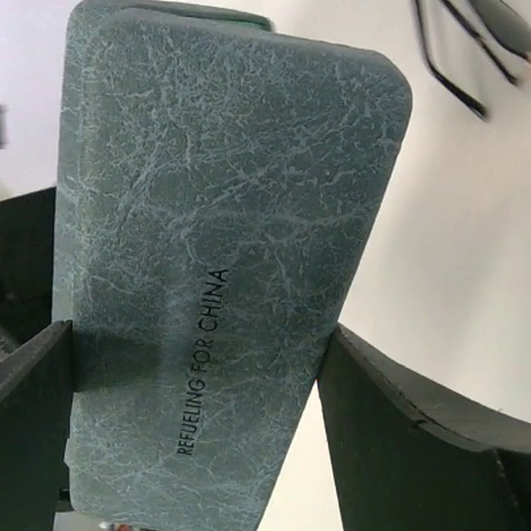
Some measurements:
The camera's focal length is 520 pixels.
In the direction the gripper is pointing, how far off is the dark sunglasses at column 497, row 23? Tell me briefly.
Still 18.9 cm.

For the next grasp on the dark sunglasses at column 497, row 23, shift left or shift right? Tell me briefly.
The dark sunglasses at column 497, row 23? right.

